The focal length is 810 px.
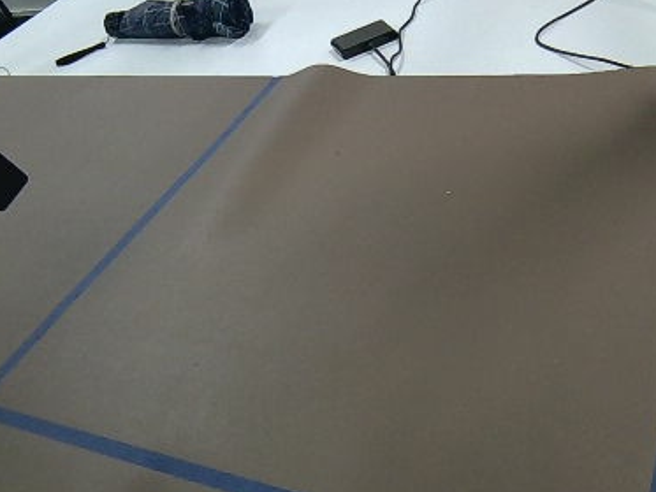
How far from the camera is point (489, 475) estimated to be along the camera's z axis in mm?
371

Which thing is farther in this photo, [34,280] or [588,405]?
[34,280]

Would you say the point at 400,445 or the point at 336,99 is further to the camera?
the point at 336,99

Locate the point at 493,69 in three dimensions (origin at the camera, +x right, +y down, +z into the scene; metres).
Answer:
(0.181, -0.193, 0.887)

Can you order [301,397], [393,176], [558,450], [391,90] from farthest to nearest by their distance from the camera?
[391,90] → [393,176] → [301,397] → [558,450]

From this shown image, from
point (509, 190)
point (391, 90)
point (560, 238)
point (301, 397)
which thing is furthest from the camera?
point (391, 90)

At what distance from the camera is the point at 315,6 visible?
1157 mm

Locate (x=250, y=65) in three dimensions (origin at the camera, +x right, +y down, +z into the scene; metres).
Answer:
(-0.099, -0.233, 1.060)

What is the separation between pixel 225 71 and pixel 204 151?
0.409m

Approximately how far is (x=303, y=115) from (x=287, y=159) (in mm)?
65

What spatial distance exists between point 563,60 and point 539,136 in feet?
1.074

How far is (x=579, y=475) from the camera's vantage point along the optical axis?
358 millimetres

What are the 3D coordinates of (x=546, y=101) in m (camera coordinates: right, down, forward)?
(0.163, -0.109, 0.605)

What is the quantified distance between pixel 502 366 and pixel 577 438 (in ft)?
0.194

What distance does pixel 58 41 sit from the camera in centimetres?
133.2

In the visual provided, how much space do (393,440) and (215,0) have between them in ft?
2.834

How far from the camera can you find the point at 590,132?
0.558 metres

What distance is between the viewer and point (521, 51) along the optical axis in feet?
2.957

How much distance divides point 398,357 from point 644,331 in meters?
0.130

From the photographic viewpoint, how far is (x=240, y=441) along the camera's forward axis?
16.88 inches

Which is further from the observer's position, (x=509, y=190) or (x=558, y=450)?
(x=509, y=190)

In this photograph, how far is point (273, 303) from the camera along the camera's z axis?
0.510 metres

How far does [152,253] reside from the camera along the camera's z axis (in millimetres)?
589
